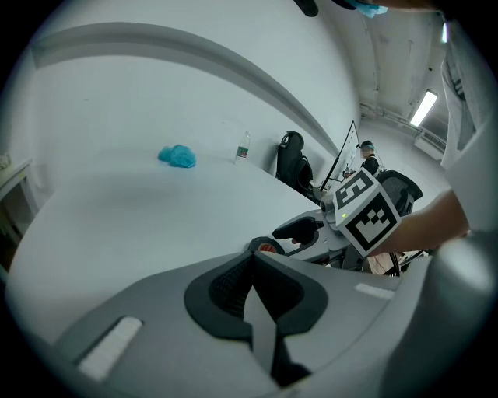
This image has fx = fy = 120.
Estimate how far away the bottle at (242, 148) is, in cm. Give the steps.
Physical size ≈ 18.9 cm
Endpoints: (239, 161), (248, 131)
Size in pixels = sqrt((248 - 239)^2 + (161 - 131)^2) = 31 px
Depth = focal length * physical size / size in pixels = 120 * 18.9 / 31 = 73.2 cm
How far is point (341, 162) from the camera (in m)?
1.490
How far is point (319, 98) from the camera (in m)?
1.044
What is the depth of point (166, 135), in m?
0.632
